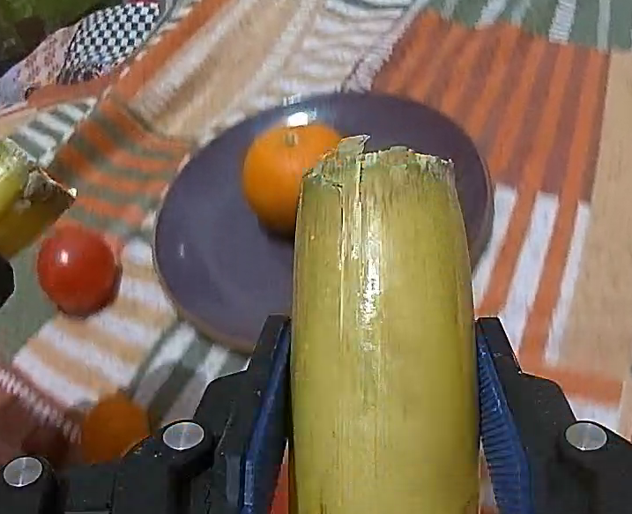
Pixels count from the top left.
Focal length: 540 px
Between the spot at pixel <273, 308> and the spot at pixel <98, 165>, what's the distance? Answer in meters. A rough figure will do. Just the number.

0.21

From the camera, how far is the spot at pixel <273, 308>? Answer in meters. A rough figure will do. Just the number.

0.27

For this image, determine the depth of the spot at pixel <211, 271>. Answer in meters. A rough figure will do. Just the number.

0.30

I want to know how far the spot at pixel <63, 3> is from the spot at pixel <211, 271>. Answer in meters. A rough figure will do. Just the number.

1.45

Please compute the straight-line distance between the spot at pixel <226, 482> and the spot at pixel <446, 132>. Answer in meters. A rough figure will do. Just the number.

0.27

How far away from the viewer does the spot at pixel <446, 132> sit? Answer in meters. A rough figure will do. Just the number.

0.31

